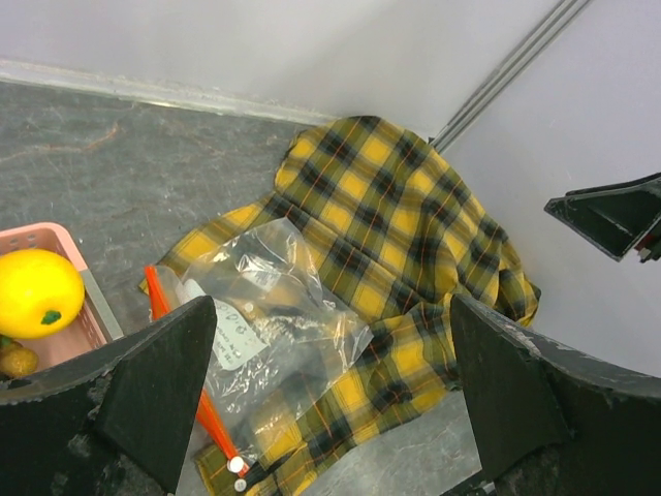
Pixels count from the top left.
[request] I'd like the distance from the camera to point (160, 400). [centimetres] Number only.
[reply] 10.1
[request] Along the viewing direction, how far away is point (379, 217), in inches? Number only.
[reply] 31.5
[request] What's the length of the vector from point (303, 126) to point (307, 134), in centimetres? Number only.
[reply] 4.4
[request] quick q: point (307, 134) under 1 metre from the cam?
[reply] yes
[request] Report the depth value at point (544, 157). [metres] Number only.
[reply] 0.873
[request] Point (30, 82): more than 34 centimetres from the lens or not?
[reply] yes
